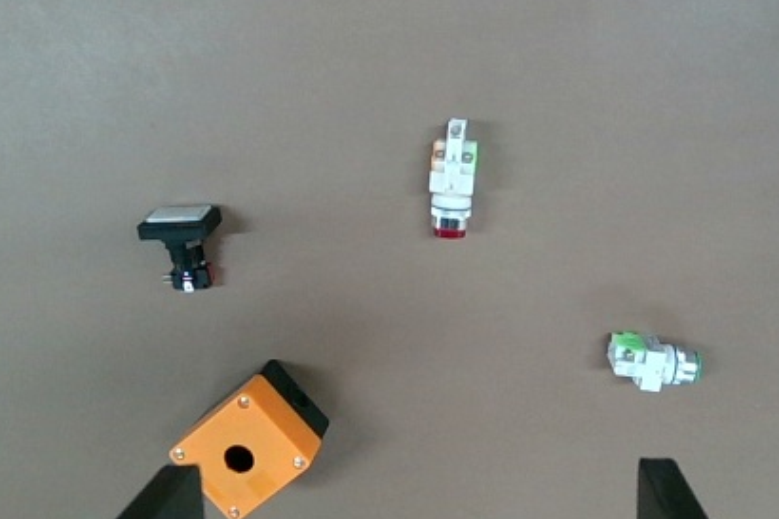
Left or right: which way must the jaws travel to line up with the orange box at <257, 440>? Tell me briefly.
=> Compared with the jaws, the orange box at <257, 440> is off to the left.
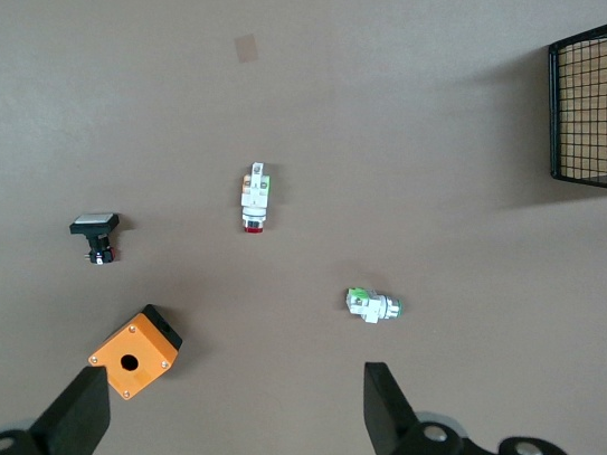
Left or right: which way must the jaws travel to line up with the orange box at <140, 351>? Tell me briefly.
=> Compared with the jaws, the orange box at <140, 351> is off to the left.
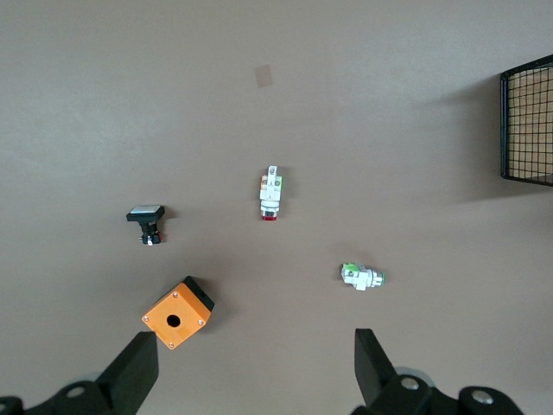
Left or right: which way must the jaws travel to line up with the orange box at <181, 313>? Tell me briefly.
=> Compared with the jaws, the orange box at <181, 313> is off to the left.
